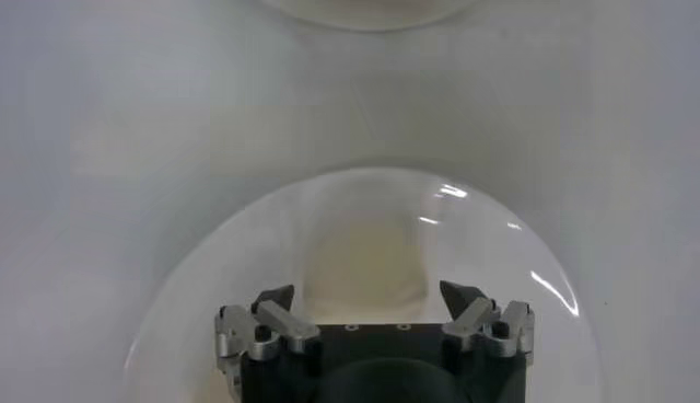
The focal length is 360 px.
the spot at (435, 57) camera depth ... 26.5 cm.
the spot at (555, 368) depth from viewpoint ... 26.2 cm.
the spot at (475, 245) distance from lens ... 25.1 cm.
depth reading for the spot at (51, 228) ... 22.3 cm.
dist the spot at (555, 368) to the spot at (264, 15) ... 32.6 cm.
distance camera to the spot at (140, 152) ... 23.3 cm.
